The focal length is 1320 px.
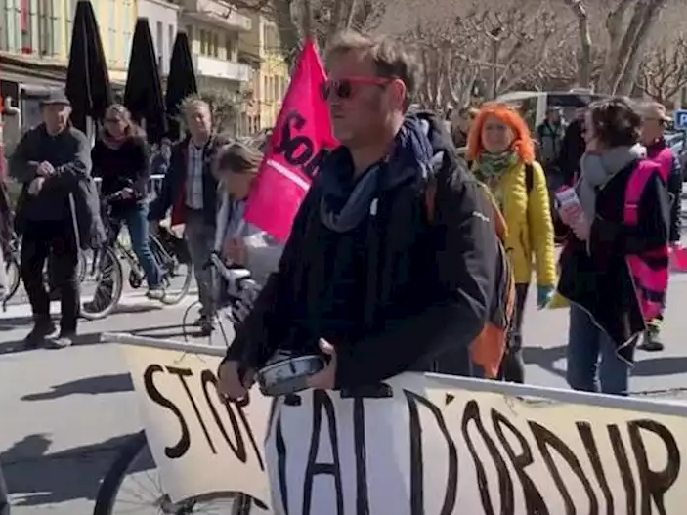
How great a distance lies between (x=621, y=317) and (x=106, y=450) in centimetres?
259

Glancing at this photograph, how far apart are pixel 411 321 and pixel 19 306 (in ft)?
27.7

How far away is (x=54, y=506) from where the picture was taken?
5.57 metres

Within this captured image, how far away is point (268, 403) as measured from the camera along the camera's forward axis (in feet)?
12.8

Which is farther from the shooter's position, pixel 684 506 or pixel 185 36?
pixel 185 36

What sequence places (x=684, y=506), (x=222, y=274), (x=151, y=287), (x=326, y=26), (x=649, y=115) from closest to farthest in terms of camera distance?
(x=684, y=506), (x=222, y=274), (x=649, y=115), (x=151, y=287), (x=326, y=26)

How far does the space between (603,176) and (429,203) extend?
111 inches

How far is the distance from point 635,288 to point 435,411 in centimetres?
275

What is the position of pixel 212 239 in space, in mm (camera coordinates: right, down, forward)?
(-955, -128, 9610)

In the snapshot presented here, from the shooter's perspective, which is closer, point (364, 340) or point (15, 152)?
point (364, 340)

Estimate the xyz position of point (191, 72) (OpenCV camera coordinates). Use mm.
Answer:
(-2369, -2868, 20498)

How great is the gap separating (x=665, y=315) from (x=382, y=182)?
7.81 meters

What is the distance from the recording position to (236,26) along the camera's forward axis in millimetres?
68828

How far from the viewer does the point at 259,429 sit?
396 centimetres

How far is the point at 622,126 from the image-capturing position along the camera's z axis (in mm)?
5778

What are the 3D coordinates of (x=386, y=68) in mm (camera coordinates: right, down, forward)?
(108, -476, 3344)

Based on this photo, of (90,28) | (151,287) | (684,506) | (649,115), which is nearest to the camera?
(684,506)

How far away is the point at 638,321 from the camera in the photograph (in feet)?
19.0

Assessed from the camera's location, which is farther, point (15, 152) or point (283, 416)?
point (15, 152)

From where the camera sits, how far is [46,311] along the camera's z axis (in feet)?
30.3

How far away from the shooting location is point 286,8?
24.6 m

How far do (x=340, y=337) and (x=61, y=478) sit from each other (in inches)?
124

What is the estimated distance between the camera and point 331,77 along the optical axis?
11.1ft
